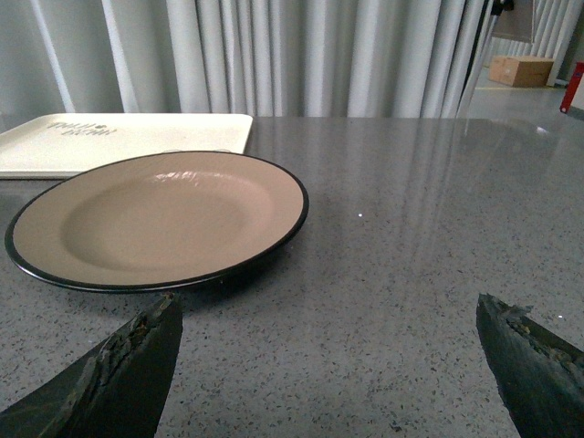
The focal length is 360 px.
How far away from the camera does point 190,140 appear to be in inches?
22.93

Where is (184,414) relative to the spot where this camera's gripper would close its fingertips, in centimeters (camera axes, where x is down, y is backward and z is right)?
(7.8, -8.9, -6.4)

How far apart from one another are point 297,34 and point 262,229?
1.714ft

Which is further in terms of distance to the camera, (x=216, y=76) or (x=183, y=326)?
(x=216, y=76)

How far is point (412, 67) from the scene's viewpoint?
68.6cm

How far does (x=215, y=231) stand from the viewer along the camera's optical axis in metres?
0.310

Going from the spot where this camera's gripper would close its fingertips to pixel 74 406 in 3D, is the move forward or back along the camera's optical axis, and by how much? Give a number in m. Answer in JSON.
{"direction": "back", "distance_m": 0.040}

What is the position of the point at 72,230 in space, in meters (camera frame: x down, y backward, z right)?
(0.005, -0.280, -0.171)

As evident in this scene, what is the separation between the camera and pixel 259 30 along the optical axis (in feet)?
2.067

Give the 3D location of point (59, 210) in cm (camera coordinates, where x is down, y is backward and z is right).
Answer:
(-1.1, -28.9, -18.7)

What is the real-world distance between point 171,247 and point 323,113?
1.730 feet

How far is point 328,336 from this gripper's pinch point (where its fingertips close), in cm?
14.6

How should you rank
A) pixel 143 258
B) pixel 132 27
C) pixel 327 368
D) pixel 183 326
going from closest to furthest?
pixel 327 368 < pixel 183 326 < pixel 143 258 < pixel 132 27

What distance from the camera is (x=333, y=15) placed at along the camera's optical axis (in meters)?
0.634

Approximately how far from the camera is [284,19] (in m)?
0.628

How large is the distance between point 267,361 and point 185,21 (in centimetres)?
60.9

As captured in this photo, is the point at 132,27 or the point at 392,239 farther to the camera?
the point at 132,27

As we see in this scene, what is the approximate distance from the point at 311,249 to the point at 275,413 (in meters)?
0.156

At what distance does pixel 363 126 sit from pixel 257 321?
0.519 m

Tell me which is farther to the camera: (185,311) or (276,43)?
(276,43)

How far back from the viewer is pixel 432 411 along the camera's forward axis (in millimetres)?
193

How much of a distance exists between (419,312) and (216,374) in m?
0.144

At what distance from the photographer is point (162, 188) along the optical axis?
0.364m

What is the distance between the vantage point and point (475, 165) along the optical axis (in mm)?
509

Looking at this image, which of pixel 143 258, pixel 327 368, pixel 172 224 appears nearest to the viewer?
pixel 327 368

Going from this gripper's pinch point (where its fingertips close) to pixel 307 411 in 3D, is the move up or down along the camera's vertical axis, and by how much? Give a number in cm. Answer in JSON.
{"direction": "down", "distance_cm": 7.7}

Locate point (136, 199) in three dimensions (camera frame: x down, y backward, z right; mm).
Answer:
(-23, -345, -148)
